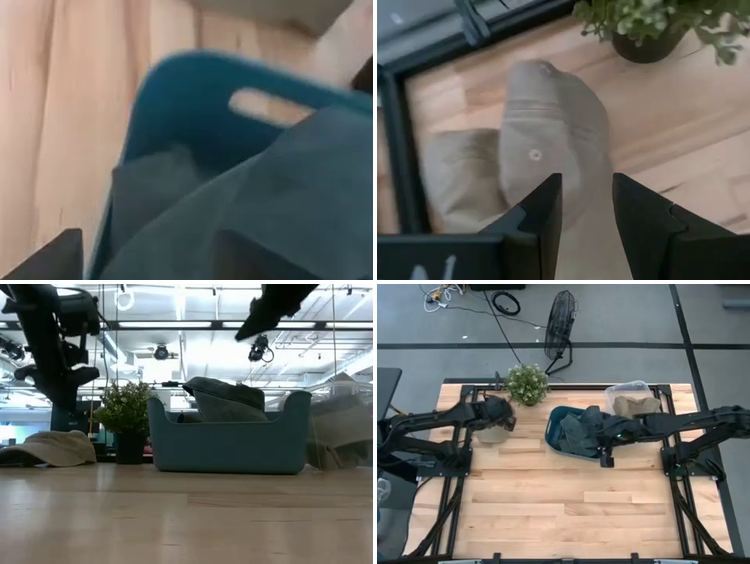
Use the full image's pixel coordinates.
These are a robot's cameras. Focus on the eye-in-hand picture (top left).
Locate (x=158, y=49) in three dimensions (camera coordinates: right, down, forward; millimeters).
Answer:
(-28, -85, 421)

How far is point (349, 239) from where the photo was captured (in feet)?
0.593

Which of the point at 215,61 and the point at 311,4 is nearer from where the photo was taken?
the point at 215,61

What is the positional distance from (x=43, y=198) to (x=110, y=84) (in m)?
0.124

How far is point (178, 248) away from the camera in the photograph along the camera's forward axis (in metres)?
0.208

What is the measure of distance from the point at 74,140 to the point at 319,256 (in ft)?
0.738

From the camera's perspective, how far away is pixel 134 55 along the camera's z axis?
0.408 meters

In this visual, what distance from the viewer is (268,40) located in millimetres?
471

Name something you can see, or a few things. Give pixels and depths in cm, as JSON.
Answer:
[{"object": "teal bin", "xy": [182, 89], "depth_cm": 28.5}]

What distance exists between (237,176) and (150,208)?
54mm

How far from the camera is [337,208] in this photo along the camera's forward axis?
0.182 meters

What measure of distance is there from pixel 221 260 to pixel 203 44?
0.361 meters

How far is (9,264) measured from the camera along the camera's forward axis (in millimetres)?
282

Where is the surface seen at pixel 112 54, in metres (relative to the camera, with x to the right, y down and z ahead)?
(-0.069, -0.078, 0.402)

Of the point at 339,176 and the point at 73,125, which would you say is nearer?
the point at 339,176

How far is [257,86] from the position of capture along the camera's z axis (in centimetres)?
28.7

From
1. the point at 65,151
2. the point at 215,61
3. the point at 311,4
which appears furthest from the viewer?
the point at 311,4

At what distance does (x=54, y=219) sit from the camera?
1.011 ft
